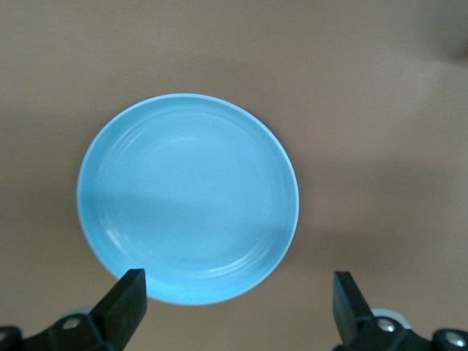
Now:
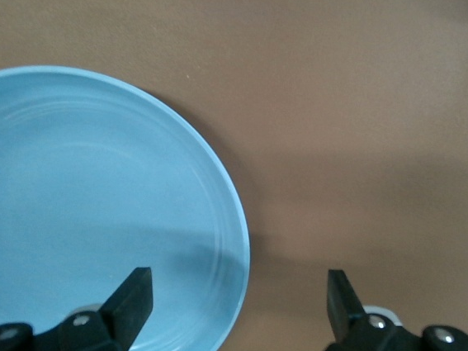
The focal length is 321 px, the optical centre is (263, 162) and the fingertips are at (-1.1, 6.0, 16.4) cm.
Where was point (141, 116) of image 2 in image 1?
[230, 120]
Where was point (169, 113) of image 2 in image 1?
[250, 118]
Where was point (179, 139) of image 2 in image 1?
[254, 134]
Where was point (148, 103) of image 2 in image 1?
[235, 112]
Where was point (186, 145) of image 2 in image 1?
[258, 138]
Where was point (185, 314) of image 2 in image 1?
[246, 255]
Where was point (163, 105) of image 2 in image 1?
[246, 112]
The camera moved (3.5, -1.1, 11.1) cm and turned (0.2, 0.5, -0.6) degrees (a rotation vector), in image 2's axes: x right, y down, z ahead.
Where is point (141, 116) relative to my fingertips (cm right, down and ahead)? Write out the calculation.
Match in image 1: (230, 120)
Lens distortion: small
With the camera's turn undone = (230, 120) rotated by (-0.2, -0.5, 0.6) degrees = (228, 121)
Shift in x = 228 − 141 = 87 px
Pixels from centre = 228 − 263 = -35 px
Depth = (focal length × move right − pixels from centre × move ahead) ÷ shift = (321 × 3.5 − (-35) × 11.1) ÷ 87 = (1123.5 − (-388.5)) ÷ 87 = 1512 ÷ 87 = 17.4 cm
Right of the camera = (x − centre x) × depth ÷ focal length = (141 − 263) × 17.4 ÷ 321 = -6.6 cm
Down from the camera = (y − centre y) × depth ÷ focal length = (116 − 162) × 17.4 ÷ 321 = -2.5 cm
Offset = (right, down, depth) − fingertips = (-6.6, -2.5, 17.4) − (-1.1, 6.0, 16.4) = (-5.5, -8.5, 1.0) cm
Between the fingers? no
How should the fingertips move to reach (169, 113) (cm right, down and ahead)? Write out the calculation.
Match in image 1: (250, 118)
Lens distortion: small
With the camera's turn undone = (250, 118) rotated by (-0.2, -0.5, 0.6) degrees = (248, 119)
Shift in x = 248 − 169 = 79 px
Pixels from centre = 248 − 263 = -15 px
Depth = (focal length × move right − pixels from centre × move ahead) ÷ shift = (321 × 3.5 − (-15) × 11.1) ÷ 79 = (1123.5 − (-166.5)) ÷ 79 = 1290 ÷ 79 = 16.3 cm
Right of the camera = (x − centre x) × depth ÷ focal length = (169 − 263) × 16.3 ÷ 321 = -4.8 cm
Down from the camera = (y − centre y) × depth ÷ focal length = (113 − 162) × 16.3 ÷ 321 = -2.5 cm
Offset = (right, down, depth) − fingertips = (-4.8, -2.5, 16.3) − (-1.1, 6.0, 16.4) = (-3.7, -8.5, -0.1) cm
Between the fingers? no
